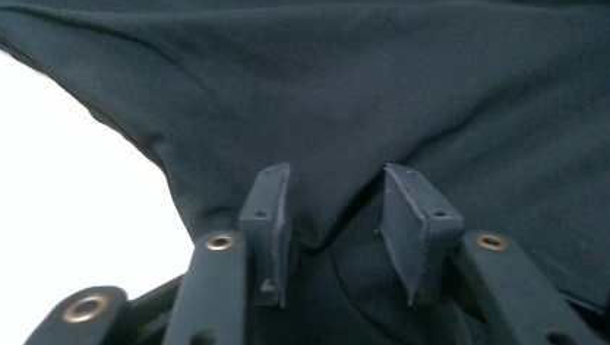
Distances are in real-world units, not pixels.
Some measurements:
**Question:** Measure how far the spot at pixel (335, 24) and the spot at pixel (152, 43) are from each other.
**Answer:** 0.10 m

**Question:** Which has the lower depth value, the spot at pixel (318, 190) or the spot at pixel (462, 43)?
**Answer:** the spot at pixel (318, 190)

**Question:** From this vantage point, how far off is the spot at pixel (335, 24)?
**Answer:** 0.16 m

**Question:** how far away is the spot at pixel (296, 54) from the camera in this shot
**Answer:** 0.16 m

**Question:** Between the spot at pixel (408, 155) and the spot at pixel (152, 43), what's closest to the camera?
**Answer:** the spot at pixel (408, 155)

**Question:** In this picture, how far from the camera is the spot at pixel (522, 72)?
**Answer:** 0.15 m

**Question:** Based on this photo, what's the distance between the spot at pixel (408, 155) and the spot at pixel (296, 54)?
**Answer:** 0.08 m

